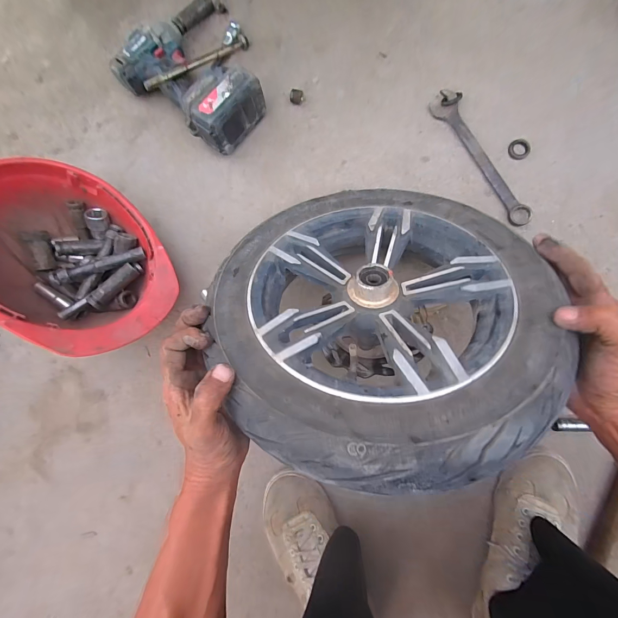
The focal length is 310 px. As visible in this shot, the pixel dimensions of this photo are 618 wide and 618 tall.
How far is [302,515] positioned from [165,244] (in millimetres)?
478

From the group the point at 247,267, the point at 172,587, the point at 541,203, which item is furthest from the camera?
the point at 541,203

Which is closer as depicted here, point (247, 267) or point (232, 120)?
point (247, 267)

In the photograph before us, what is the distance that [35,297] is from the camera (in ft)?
1.528

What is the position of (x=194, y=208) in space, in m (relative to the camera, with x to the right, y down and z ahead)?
(-0.194, -0.169, 0.532)

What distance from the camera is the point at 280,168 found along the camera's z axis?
20.60 inches

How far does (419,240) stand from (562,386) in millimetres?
228

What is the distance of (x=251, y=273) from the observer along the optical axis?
14.47 inches

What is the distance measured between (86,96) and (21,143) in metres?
0.149

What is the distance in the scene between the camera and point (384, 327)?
12.57 inches

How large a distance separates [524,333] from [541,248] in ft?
0.362

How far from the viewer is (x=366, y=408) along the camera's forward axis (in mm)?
251

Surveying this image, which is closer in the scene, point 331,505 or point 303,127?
point 331,505

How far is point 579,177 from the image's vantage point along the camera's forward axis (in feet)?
1.573

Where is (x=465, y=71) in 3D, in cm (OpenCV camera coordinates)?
(25.3, -38.3, 50.9)

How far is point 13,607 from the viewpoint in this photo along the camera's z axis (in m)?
0.519

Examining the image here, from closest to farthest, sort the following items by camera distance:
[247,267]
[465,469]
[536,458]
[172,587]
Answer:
[465,469], [172,587], [247,267], [536,458]

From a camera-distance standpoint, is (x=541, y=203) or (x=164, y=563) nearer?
(x=164, y=563)

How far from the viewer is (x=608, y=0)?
494 millimetres

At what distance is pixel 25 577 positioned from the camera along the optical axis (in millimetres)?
523

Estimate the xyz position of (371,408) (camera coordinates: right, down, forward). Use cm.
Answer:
(5.0, 7.9, 25.0)

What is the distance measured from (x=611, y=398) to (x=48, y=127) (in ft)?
2.914

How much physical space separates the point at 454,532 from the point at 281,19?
87.2 cm
